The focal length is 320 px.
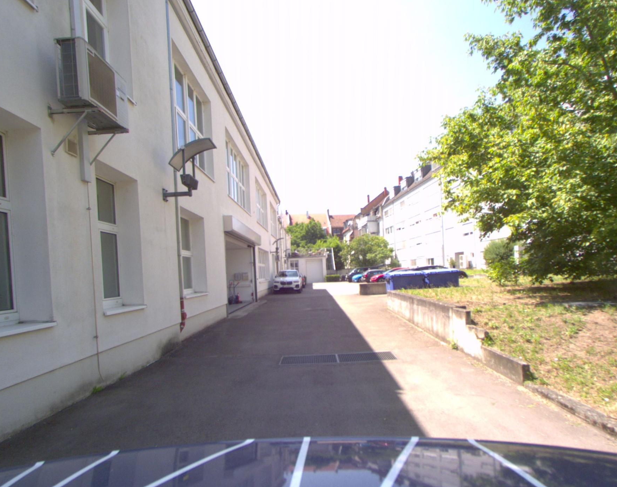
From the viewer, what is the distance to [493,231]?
8964mm

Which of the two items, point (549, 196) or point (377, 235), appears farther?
point (377, 235)

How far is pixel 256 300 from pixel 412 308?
37.0 feet

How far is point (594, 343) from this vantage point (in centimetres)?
423

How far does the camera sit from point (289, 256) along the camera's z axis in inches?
1880

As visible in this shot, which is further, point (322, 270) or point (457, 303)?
point (322, 270)

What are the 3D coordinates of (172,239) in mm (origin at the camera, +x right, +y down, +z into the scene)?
(-3036, -60, 7190)

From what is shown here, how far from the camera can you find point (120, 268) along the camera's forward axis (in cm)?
567

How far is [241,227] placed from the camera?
13419 millimetres

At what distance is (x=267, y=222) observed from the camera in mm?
24055

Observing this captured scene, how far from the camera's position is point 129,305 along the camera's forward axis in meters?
5.59

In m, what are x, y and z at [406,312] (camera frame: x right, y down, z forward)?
(2.77, 1.97, 8.85)

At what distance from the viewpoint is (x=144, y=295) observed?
579 centimetres

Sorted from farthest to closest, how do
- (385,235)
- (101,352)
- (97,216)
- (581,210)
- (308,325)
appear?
(385,235), (308,325), (581,210), (97,216), (101,352)

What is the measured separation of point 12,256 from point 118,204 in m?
2.25

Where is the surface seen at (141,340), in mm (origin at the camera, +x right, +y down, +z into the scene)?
(-2963, 1736, 5512)

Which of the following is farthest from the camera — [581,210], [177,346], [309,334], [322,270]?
[322,270]

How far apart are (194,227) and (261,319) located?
407 centimetres

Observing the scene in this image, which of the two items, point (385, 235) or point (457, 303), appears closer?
point (457, 303)

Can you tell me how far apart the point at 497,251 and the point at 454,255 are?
14738 millimetres

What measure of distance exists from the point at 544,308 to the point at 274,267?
22576mm

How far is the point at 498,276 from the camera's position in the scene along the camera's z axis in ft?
27.0

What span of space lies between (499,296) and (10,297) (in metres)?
9.46
